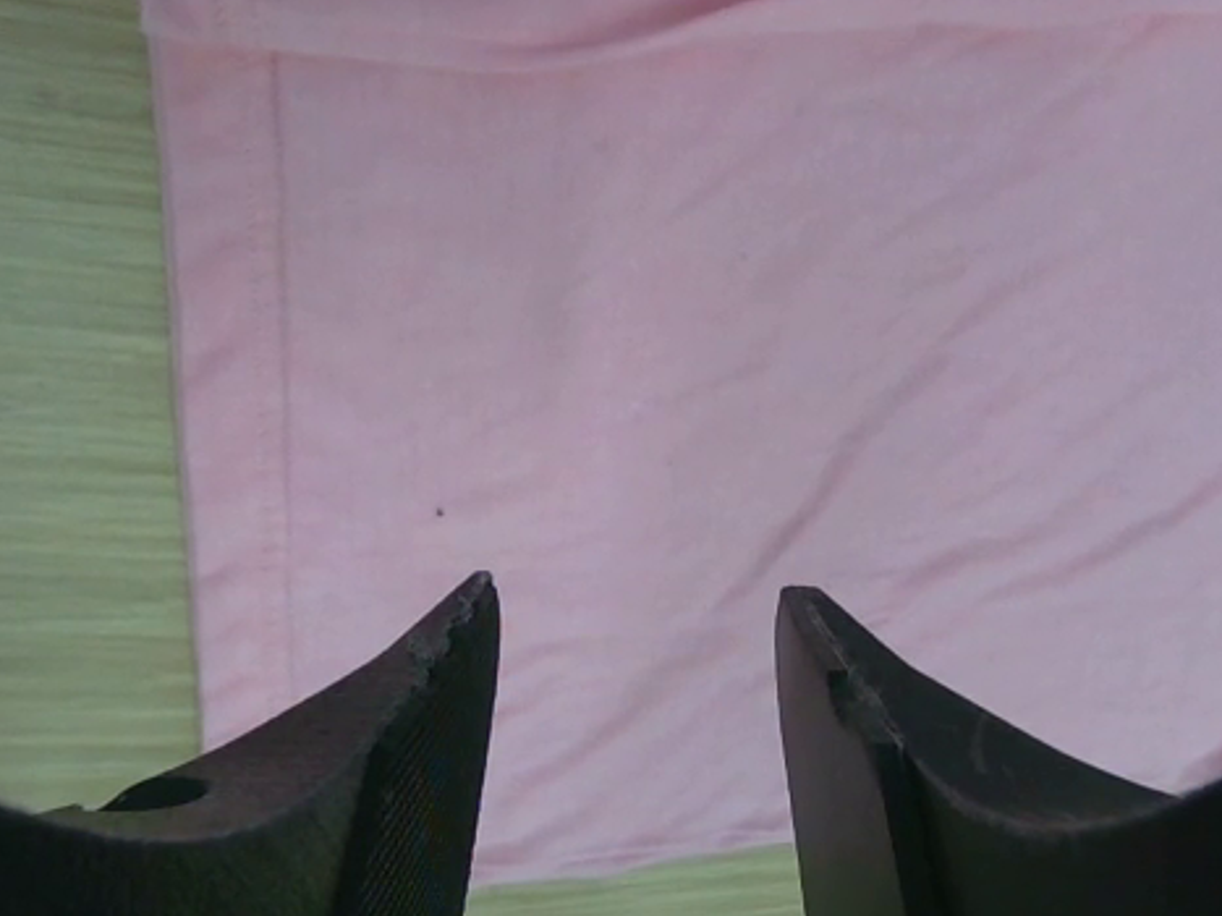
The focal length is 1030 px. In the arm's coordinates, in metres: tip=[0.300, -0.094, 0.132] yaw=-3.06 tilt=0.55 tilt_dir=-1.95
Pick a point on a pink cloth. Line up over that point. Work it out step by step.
Pink cloth: at (969, 236)
Going straight down, the gripper lands at: (520, 363)
Error right in the picture: about 0.122 m
Error up in the picture: about 0.027 m
Picture right, in the arm's axes = (cos(yaw), sin(yaw)) = (cos(-3.06), sin(-3.06)) = (-0.997, -0.082)
Picture up, in the arm's axes = (-sin(yaw), cos(yaw)) = (0.082, -0.997)
Move = error right * picture right + error up * picture up = 0.122 * (-0.997, -0.082) + 0.027 * (0.082, -0.997) = (-0.119, -0.037) m
Target = tip + move = (0.300, -0.094) + (-0.119, -0.037) = (0.181, -0.131) m
Distance to move = sqrt((-0.119)^2 + (-0.037)^2) = 0.125 m
Lined up already (within 0.02 m)? 0.125 >= 0.02, so no
